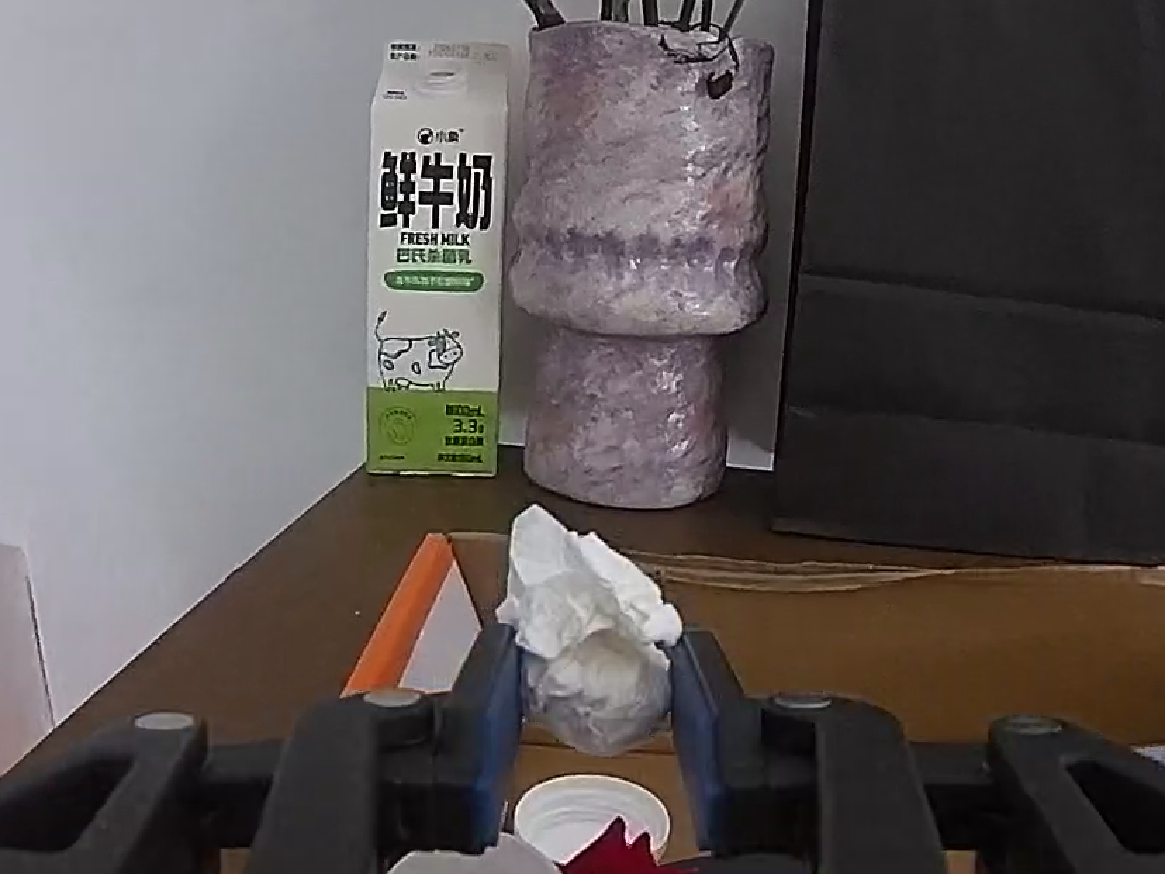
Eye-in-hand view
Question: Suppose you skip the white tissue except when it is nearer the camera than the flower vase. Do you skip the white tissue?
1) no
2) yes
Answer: 1

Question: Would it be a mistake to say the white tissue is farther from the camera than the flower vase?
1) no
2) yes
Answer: 2

